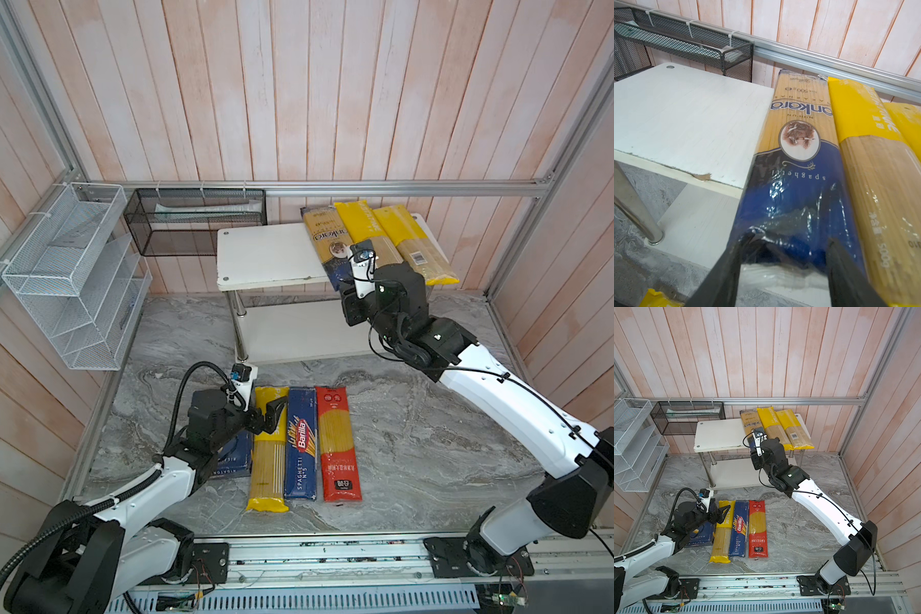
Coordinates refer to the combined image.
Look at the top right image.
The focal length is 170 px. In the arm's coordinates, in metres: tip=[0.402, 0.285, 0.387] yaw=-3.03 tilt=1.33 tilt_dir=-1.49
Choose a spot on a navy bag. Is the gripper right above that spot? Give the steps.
Navy bag: at (793, 170)
Where the gripper would land: (778, 249)
Error right in the picture ≈ 0.012 m
Error up in the picture ≈ 0.054 m
Picture right, in the arm's axes = (cos(yaw), sin(yaw)) = (cos(-3.03), sin(-3.03)) = (-0.994, -0.111)
Picture up, in the arm's axes = (-sin(yaw), cos(yaw)) = (0.111, -0.994)
Move = error right · picture right + error up · picture up = 0.012 · (-0.994, -0.111) + 0.054 · (0.111, -0.994) = (-0.006, -0.055) m
New position = tip + move = (0.402, 0.285) + (-0.006, -0.055) = (0.396, 0.230) m
Distance to move = √((-0.006)² + (-0.055)²) = 0.055 m
Lined up (within 0.02 m)? 0.055 ≥ 0.02, so no
